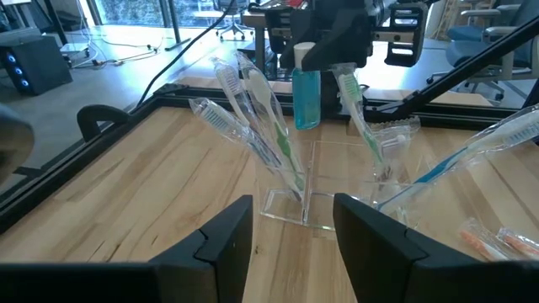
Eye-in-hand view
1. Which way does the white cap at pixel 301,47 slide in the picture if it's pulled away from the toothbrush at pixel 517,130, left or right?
Left.
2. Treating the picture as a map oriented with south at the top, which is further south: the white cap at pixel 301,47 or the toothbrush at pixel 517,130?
The white cap.
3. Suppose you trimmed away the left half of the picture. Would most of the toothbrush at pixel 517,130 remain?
Yes.
